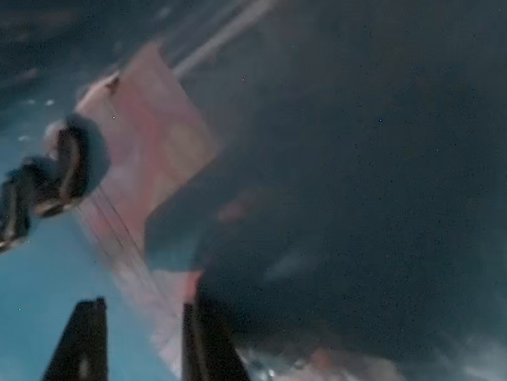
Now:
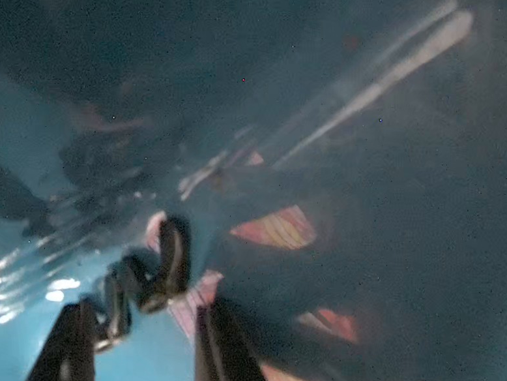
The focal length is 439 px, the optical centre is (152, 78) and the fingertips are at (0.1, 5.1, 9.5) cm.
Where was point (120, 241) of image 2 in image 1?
[19, 148]
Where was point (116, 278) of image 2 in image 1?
[15, 186]
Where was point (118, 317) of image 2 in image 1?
[14, 220]
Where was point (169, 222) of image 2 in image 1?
[67, 131]
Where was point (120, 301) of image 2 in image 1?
[17, 205]
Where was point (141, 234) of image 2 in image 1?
[39, 142]
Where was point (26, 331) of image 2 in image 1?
out of view
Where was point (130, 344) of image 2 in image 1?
[27, 246]
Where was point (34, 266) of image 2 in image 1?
out of view
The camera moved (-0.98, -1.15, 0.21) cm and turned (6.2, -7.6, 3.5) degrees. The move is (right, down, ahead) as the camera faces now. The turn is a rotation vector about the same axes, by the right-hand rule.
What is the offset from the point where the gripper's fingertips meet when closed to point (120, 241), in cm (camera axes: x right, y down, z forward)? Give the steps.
Match in image 1: (19, 148)
Lens distortion: small, but non-square pixels can throw off triangulation
Depth ≈ 10.9 cm
Right of the camera ≈ -0.8 cm
Down from the camera ≈ 3.8 cm
From the fingertips = (right, down, depth) − fingertips = (-0.8, 3.8, 10.9) − (0.1, 5.1, 9.5) = (-0.9, -1.3, 1.4) cm
Is that point where the fingertips would close? no
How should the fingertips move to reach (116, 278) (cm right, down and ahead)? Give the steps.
Match in image 1: (15, 186)
Lens distortion: small, but non-square pixels can throw off triangulation
Depth ≈ 11.2 cm
Right of the camera ≈ -0.9 cm
Down from the camera ≈ 4.8 cm
From the fingertips = (right, down, depth) − fingertips = (-0.9, 4.8, 11.2) − (0.1, 5.1, 9.5) = (-1.0, -0.3, 1.7) cm
Is that point where the fingertips would close? no
